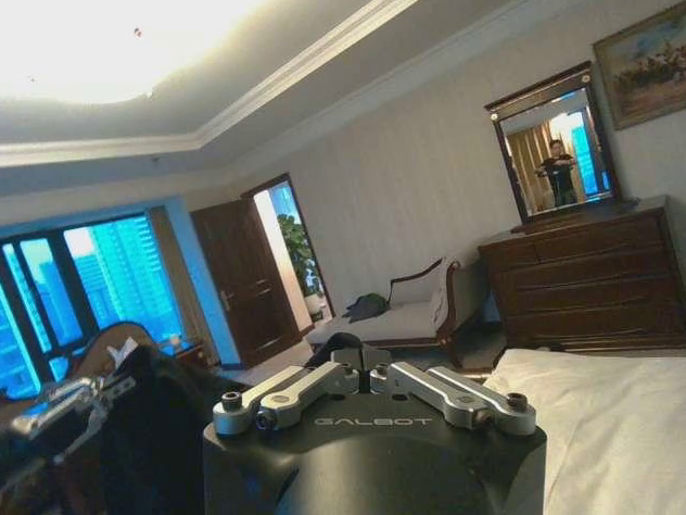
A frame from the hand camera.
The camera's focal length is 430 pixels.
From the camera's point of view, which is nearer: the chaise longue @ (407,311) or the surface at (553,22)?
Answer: That would be the surface at (553,22).
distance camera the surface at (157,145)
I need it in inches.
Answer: Maybe 151 in.
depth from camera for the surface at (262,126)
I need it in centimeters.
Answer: It's roughly 409 cm from the lens.
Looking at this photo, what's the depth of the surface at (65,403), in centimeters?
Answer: 39 cm from the camera.
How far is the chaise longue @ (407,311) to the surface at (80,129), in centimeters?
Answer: About 302 cm.
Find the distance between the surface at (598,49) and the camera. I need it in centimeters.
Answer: Its depth is about 282 cm.
